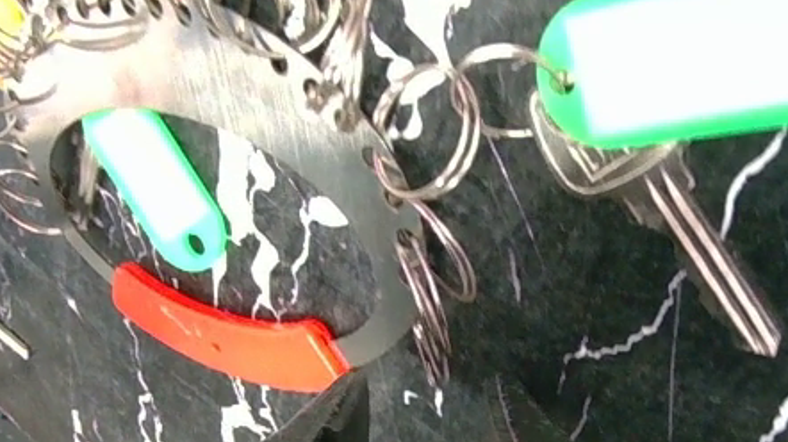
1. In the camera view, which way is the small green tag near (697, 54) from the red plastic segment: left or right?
right
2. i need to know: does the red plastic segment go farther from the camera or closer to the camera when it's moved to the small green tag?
closer
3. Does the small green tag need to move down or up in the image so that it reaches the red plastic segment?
down
